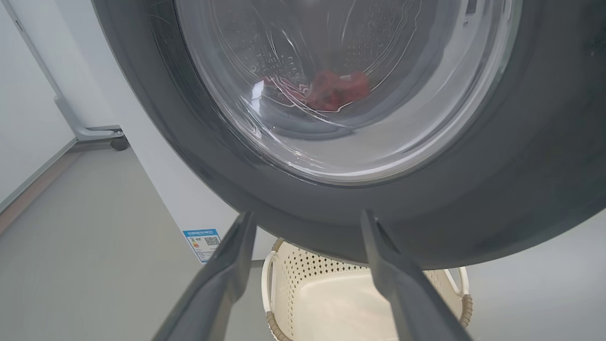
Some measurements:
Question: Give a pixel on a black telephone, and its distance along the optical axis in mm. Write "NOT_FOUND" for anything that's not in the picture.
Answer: NOT_FOUND

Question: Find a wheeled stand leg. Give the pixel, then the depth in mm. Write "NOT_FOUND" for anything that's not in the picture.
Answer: (100,134), 1038 mm

